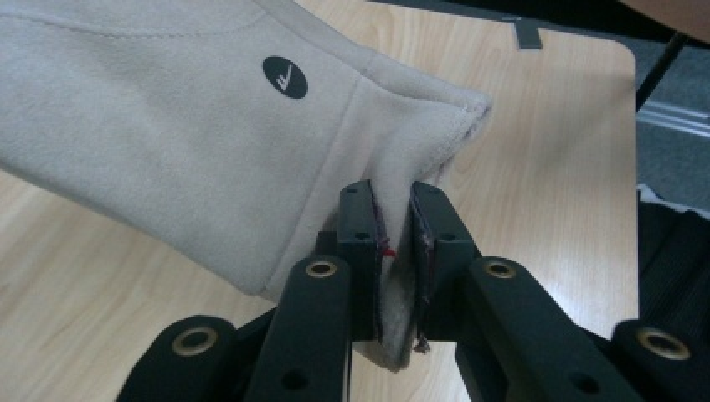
How far from the camera would you say the round black logo at (285, 77) is in meters? Format: JSON
=> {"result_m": 0.149}
Which is nearer in depth, the spot at pixel (521, 307) or the spot at pixel (684, 103)? Format: JSON
=> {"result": "spot at pixel (521, 307)"}
How far away from the viewer does the spot at pixel (416, 260) sit in meters? Format: JSON
=> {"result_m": 0.090}
